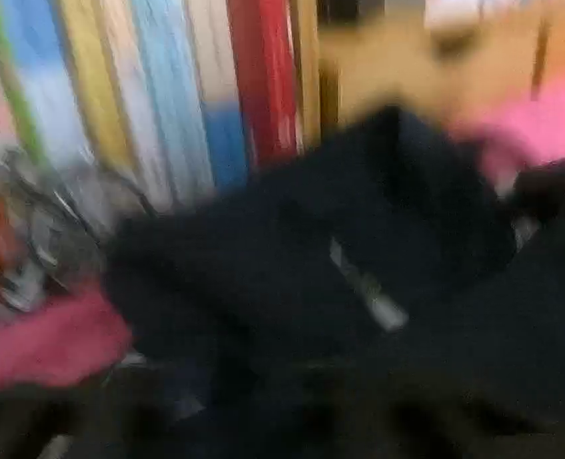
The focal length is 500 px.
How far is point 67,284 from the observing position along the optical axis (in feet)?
0.710

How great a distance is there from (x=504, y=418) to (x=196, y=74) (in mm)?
231

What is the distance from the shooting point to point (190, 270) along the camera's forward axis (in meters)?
0.173

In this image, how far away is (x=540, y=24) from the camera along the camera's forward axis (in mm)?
348

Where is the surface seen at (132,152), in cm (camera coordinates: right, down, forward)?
(-8.1, -4.2, 26.0)

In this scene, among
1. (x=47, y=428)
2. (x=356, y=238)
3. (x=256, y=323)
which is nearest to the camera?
(x=47, y=428)

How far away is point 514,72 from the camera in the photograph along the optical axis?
35.0cm

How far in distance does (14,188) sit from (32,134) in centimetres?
2.8

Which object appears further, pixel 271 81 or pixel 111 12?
pixel 271 81

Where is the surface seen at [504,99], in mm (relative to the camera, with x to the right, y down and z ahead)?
(173, -99, 351)

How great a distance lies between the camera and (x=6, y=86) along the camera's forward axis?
204 mm

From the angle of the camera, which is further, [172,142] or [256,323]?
[172,142]

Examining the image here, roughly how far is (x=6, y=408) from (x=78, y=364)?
0.125m

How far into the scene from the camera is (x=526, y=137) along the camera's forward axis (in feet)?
1.075

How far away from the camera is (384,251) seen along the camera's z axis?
213 mm

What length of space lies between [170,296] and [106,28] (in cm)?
14.2

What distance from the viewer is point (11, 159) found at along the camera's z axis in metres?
0.213

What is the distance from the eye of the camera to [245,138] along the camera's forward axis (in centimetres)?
28.7

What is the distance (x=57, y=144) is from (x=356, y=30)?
6.86 inches

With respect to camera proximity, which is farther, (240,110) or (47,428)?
(240,110)

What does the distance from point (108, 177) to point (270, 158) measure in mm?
92

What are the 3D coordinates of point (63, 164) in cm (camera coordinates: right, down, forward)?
(-10.8, -3.3, 23.0)

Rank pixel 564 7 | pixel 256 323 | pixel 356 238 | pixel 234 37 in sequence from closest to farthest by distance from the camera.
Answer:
pixel 256 323, pixel 356 238, pixel 234 37, pixel 564 7
